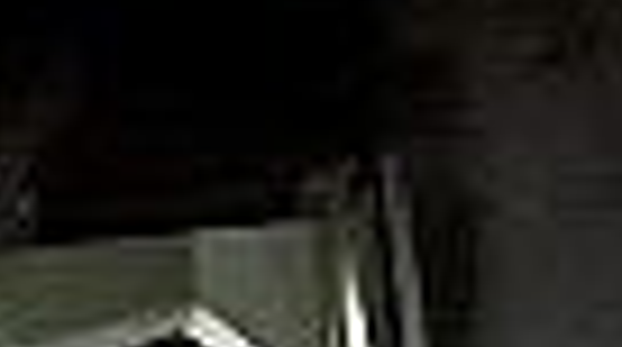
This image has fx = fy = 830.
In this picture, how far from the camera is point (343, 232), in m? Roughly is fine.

0.37 m.

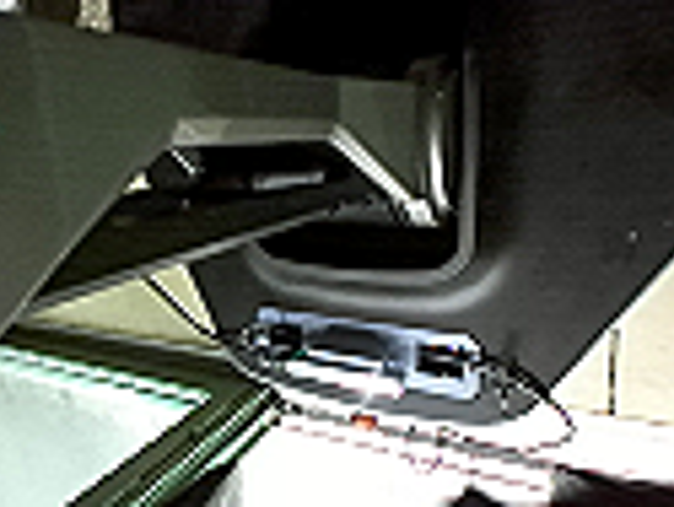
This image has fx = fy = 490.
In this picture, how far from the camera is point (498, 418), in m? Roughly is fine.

0.43 m.

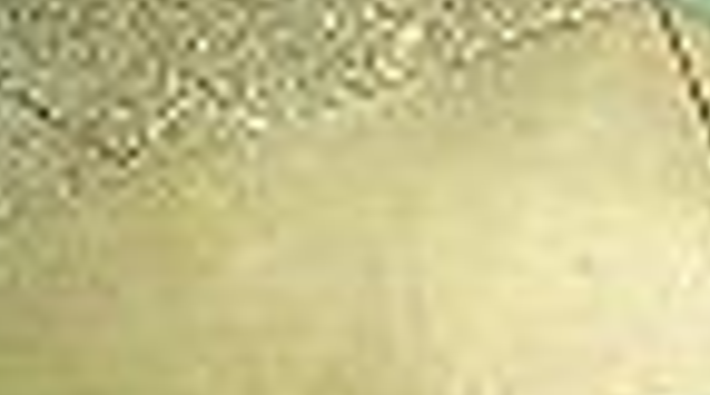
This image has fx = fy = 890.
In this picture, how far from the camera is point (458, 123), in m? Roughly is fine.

1.06 m.

